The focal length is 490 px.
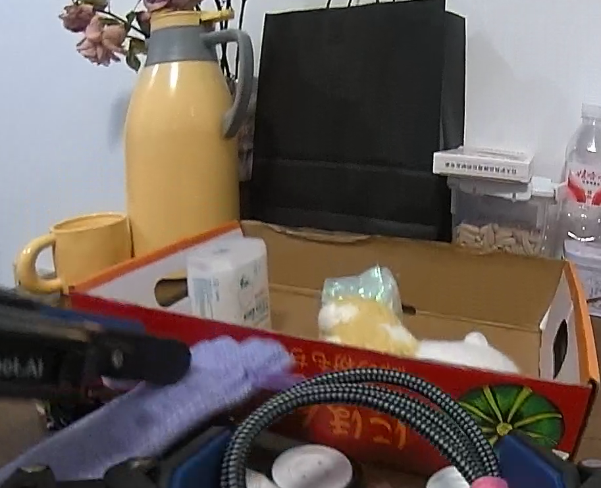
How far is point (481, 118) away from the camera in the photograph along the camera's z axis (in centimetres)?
59.6

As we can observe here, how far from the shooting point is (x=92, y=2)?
0.685 m

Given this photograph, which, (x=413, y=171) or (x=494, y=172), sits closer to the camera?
(x=494, y=172)

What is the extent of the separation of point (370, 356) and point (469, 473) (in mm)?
100

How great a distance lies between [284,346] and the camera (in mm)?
241

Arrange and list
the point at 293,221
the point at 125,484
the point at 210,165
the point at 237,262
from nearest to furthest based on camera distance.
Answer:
the point at 125,484
the point at 237,262
the point at 210,165
the point at 293,221

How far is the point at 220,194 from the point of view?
22.26 inches

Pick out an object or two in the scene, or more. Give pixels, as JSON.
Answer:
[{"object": "coiled black-and-white braided cable", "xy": [367, 379]}, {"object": "pouch", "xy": [156, 418]}]

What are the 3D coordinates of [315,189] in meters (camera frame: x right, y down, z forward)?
(0.018, -0.069, 0.611)

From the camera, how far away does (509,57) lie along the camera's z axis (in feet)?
1.834

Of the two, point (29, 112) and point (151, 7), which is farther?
point (29, 112)

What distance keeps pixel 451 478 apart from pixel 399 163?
40.1 cm

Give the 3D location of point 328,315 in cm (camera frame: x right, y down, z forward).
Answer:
(1.8, 4.5, 30.6)

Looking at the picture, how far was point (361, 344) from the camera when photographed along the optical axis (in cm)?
26.5

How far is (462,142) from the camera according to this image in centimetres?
60.7

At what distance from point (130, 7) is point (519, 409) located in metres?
0.980

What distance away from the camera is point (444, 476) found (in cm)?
20.4

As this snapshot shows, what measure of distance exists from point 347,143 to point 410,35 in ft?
0.494
